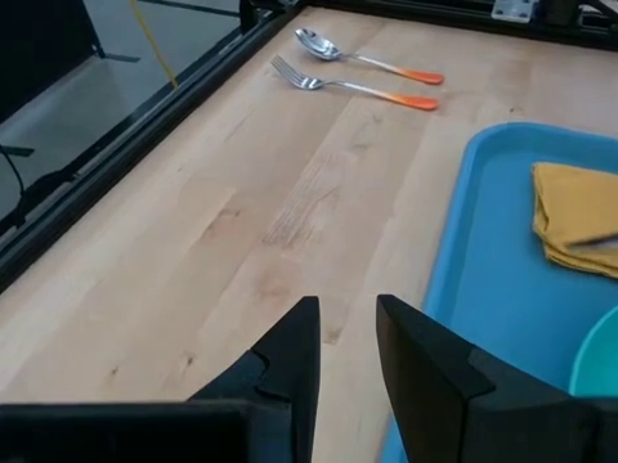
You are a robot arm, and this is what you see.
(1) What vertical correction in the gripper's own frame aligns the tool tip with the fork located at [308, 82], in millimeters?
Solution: The up/down offset of the fork located at [308, 82] from the tool axis, in the end effector's frame, is 58 mm up.
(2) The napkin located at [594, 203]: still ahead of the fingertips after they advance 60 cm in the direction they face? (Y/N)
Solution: N
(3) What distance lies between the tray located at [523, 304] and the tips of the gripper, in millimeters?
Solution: Around 251 mm to the tray located at [523, 304].
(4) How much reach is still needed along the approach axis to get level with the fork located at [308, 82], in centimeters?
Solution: Roughly 44.6 cm.
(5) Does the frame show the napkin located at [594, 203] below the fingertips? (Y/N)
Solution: N.
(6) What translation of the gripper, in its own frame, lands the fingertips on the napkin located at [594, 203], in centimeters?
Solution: Move the gripper 23.7 cm to the right, 4.0 cm down and 24.7 cm forward.
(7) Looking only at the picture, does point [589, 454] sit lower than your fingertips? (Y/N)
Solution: Y.
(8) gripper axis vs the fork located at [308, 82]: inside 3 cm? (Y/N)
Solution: N
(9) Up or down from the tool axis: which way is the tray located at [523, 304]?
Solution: To aim directly at the tray located at [523, 304], the end effector must shift, in its own frame, down.
